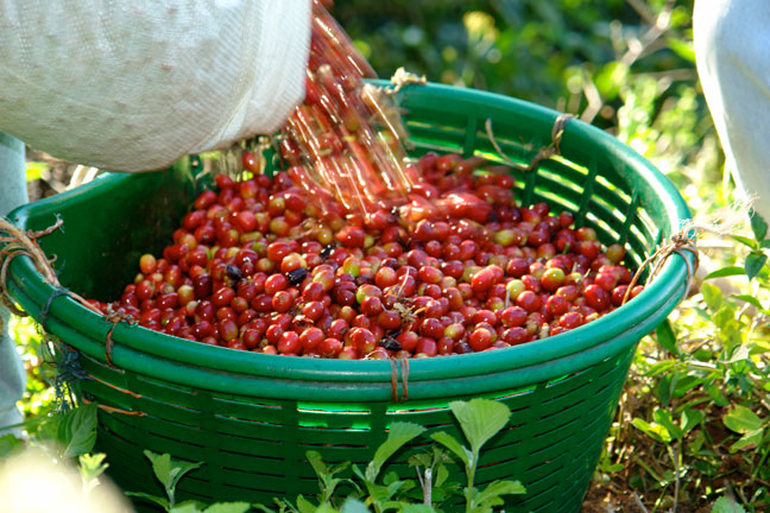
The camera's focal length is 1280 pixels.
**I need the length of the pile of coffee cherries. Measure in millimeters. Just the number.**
363

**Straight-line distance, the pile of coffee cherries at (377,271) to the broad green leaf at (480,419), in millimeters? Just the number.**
220

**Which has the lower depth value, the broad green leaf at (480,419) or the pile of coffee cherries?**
broad green leaf

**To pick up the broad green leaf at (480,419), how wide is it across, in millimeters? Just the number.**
28

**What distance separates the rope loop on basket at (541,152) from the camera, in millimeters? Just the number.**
976

